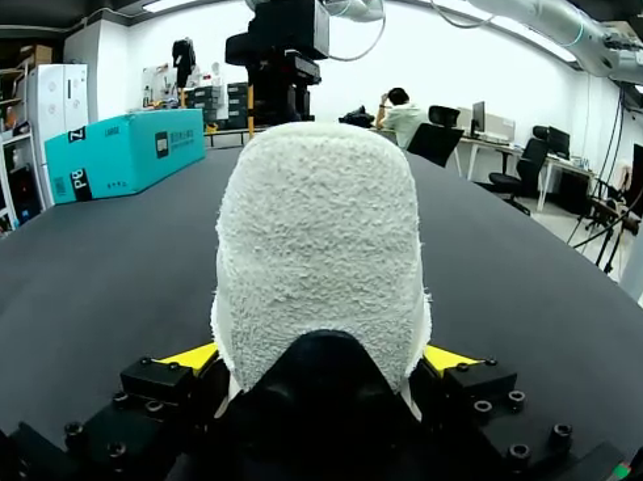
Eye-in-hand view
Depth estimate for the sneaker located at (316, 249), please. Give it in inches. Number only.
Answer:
2.9
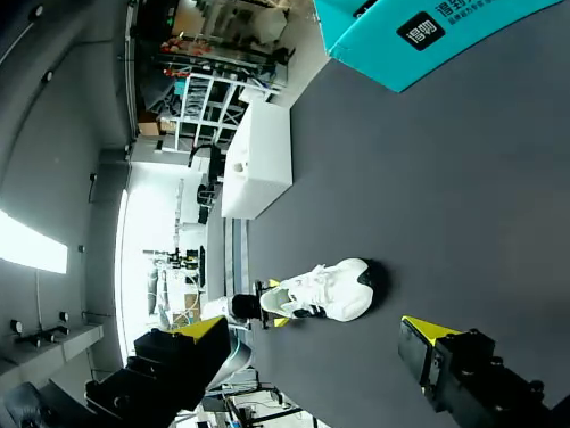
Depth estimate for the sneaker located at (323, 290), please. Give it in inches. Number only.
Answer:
15.1
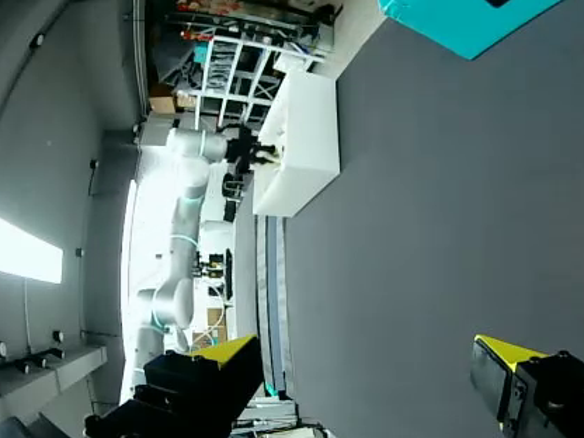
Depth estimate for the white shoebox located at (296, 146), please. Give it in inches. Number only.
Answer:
26.4
